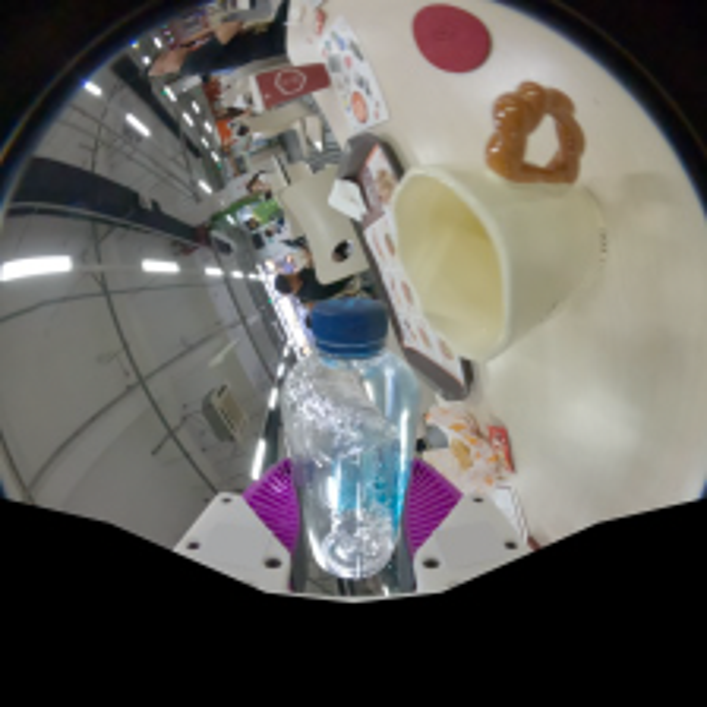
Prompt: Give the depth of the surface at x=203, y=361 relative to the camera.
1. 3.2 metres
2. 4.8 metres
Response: 2

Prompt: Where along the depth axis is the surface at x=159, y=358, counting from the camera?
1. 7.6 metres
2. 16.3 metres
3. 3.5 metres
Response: 3

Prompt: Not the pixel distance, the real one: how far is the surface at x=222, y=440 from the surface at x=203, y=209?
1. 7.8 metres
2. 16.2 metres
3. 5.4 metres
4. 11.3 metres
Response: 3

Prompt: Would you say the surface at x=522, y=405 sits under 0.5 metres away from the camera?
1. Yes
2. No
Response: 1

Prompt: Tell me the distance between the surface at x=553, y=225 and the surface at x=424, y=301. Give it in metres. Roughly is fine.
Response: 0.1 metres

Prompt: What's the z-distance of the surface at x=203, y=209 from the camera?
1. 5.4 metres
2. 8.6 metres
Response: 1

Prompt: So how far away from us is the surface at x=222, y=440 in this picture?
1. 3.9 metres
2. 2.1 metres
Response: 1

